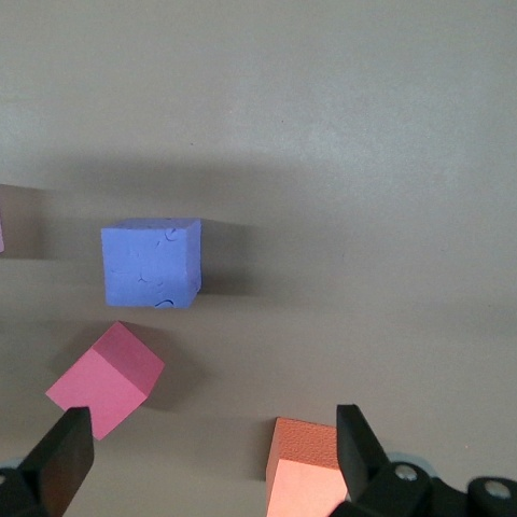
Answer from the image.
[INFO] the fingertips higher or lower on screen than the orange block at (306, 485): higher
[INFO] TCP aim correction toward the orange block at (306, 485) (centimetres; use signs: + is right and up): (6, -14)
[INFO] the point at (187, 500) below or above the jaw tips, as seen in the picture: below
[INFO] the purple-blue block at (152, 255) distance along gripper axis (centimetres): 14
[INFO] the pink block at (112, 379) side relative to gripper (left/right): left
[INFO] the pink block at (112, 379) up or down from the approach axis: down
